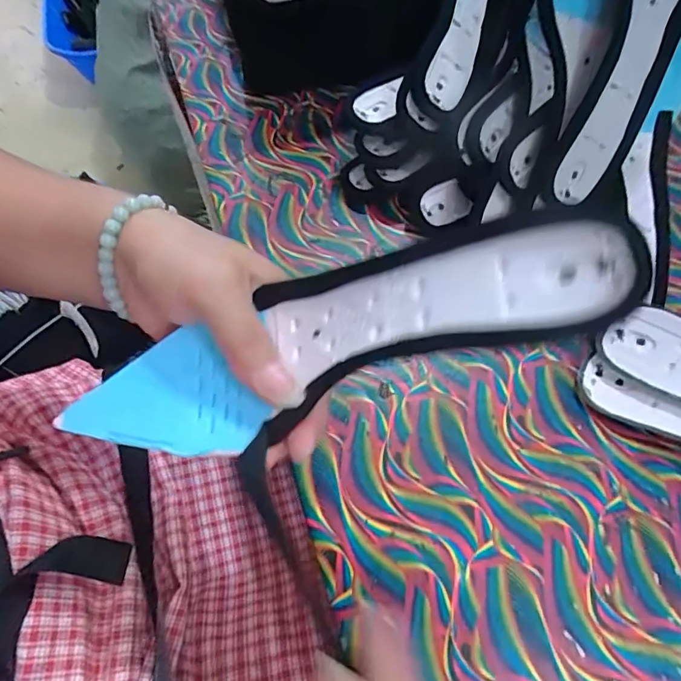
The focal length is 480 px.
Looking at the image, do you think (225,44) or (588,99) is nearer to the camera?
(588,99)

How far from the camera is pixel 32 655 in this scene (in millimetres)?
252

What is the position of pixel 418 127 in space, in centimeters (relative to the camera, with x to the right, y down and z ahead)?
(5.9, -15.9, 36.1)

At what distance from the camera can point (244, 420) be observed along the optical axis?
0.219 meters

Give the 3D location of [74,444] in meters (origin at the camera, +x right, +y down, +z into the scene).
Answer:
(-0.203, 0.079, 0.368)

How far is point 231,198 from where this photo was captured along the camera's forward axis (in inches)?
15.24

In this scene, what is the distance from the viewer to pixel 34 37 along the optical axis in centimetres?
180.1

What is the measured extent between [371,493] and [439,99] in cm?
28.2

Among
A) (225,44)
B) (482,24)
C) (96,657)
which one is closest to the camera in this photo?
(96,657)

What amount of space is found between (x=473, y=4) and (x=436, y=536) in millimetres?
398

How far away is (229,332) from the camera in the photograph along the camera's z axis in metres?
0.211

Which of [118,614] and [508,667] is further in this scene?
[118,614]

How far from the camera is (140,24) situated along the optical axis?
1050 millimetres

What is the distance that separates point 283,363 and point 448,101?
0.258m

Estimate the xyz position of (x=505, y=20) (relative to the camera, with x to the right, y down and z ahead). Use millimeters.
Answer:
(127, -247, 372)

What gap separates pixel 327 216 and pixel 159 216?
0.549 ft

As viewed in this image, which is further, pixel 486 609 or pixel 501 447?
pixel 501 447

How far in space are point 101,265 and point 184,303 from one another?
2.21 inches

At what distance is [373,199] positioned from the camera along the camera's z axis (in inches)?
15.33

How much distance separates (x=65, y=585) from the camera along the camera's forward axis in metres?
0.281

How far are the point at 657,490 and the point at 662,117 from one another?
0.262m

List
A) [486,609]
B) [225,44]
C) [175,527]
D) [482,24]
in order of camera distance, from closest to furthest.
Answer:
[486,609] < [175,527] < [482,24] < [225,44]

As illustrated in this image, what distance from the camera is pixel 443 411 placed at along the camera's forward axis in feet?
0.990
